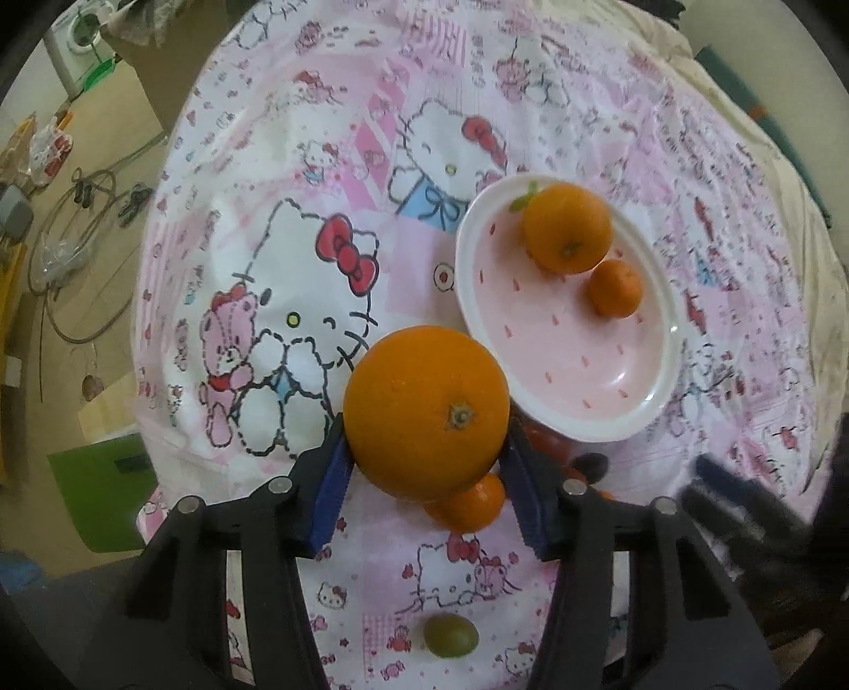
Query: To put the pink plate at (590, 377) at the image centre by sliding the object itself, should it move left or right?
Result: left
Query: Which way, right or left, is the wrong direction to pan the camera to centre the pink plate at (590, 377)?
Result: left
